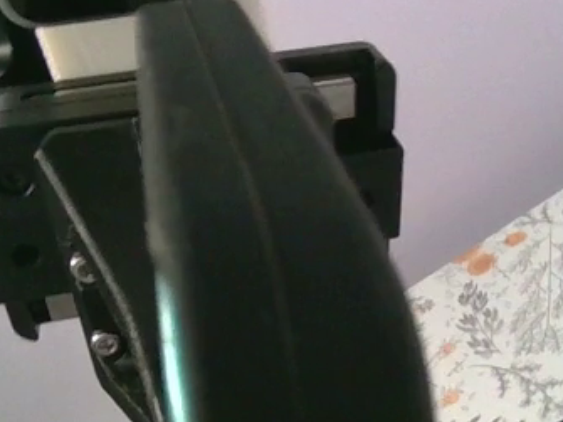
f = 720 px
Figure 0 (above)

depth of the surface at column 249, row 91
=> 6.8cm
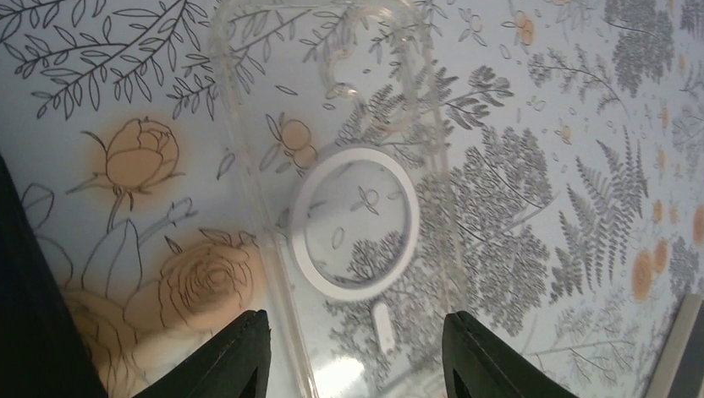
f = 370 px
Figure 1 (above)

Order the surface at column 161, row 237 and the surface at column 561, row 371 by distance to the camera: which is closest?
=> The surface at column 161, row 237
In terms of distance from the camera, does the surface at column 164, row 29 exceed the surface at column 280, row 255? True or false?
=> False
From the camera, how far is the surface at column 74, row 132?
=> 8.6cm
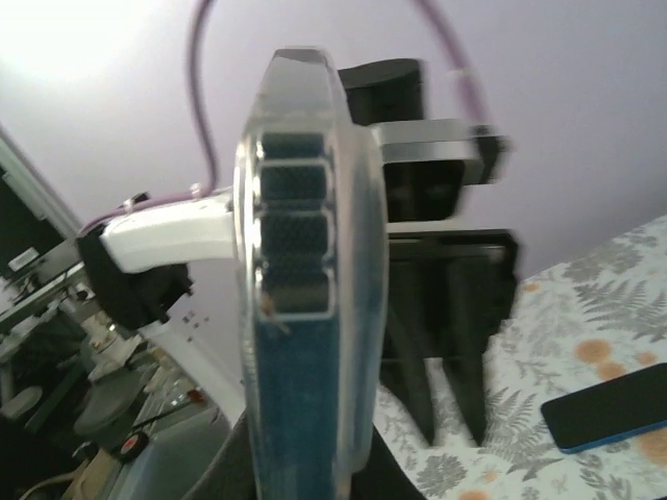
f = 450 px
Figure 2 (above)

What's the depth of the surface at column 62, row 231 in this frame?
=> 78.9cm
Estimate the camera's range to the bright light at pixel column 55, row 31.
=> 66.2cm
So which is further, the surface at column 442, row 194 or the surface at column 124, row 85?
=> The surface at column 124, row 85
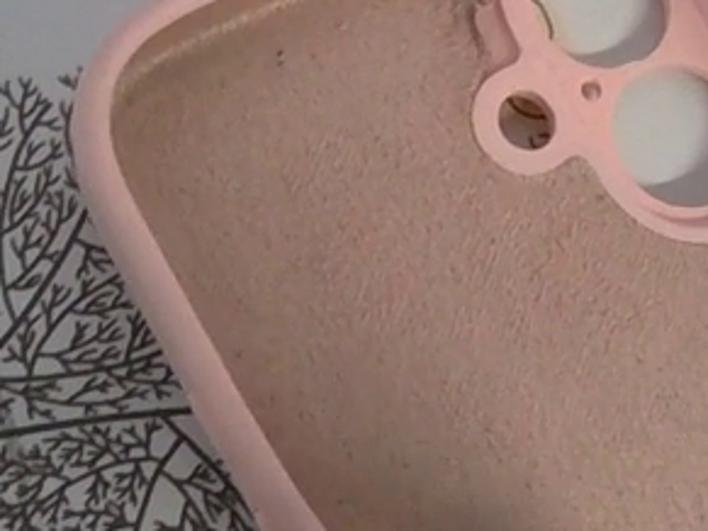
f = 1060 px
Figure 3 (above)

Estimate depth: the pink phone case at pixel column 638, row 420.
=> 10.6cm
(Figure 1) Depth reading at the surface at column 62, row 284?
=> 8.6cm
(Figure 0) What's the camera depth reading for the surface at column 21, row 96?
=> 15.7cm
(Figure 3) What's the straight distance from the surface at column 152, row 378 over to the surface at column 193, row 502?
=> 1.2cm
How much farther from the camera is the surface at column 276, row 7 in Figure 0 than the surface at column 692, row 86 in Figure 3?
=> 55.9cm
